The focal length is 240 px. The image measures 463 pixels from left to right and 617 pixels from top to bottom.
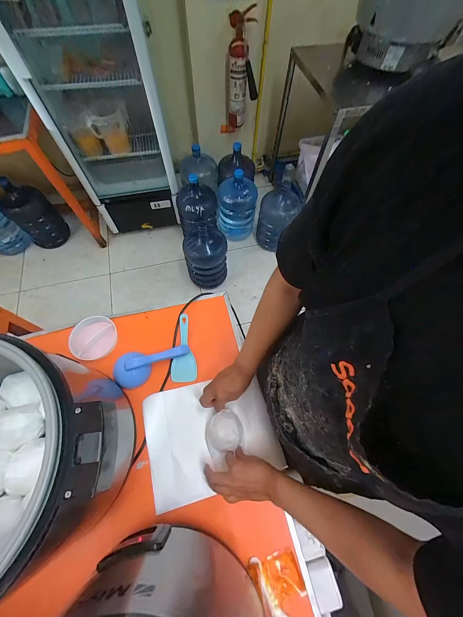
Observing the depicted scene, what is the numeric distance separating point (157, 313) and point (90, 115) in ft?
3.397

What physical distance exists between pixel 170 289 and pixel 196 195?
2.113 ft

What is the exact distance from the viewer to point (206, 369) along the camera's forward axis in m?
0.751

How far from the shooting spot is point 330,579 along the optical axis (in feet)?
1.673

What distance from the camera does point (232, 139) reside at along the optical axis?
5.559ft

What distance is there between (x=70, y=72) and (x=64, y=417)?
126.3 centimetres

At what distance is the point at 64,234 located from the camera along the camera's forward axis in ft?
5.469

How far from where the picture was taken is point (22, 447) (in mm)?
445

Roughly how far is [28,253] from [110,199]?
0.671 metres

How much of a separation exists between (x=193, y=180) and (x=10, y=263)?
4.603ft

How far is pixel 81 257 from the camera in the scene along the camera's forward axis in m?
1.700

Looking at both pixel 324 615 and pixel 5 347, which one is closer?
pixel 5 347

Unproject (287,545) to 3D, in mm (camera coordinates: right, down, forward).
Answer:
(122, 514, 528)

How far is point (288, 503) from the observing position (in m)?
0.424

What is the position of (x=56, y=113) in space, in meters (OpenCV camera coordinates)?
(-0.748, -0.832, 1.049)

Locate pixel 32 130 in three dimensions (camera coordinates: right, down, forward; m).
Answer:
(-0.849, -0.758, 1.046)

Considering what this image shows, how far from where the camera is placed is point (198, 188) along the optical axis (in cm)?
148.7

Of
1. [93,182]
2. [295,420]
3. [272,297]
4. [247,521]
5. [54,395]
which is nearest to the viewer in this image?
[54,395]

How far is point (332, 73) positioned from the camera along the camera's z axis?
148.6 cm

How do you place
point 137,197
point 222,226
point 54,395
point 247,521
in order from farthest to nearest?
point 222,226 > point 137,197 > point 247,521 > point 54,395

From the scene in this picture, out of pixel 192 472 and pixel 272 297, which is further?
pixel 192 472

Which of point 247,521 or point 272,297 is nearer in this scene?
point 272,297

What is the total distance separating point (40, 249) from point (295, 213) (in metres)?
1.702
